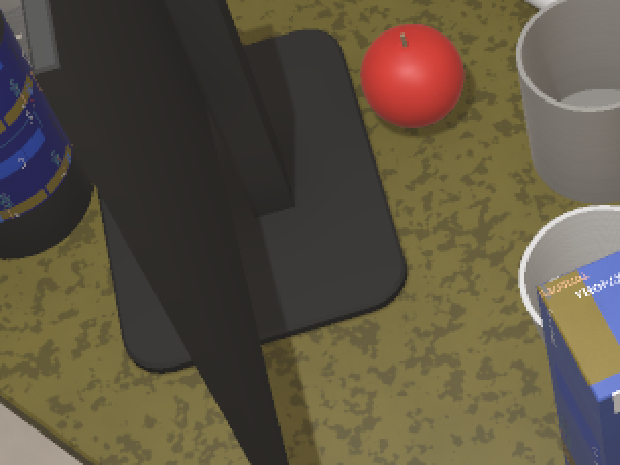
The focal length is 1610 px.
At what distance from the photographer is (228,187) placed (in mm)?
1002

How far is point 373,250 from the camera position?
956mm

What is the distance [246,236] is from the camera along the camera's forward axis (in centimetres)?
97.9

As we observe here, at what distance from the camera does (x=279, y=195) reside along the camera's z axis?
3.189 ft

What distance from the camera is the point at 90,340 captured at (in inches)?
38.35

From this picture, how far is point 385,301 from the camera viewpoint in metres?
0.938

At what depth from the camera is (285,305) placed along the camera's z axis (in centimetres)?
94.7

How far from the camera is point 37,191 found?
38.44 inches
